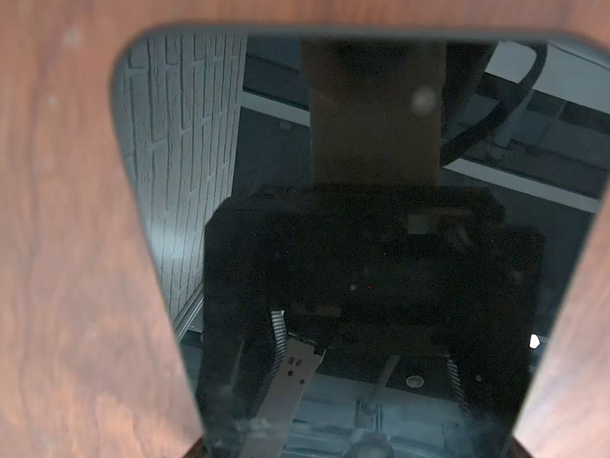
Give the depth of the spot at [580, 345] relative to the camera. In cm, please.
7.0 centimetres.
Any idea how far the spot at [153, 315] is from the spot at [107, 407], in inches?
1.4 inches.
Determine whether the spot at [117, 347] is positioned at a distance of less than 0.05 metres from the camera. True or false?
False.
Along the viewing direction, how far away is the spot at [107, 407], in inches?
3.8 inches.
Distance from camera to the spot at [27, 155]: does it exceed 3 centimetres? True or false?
True.
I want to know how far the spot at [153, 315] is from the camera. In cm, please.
8.2 centimetres.
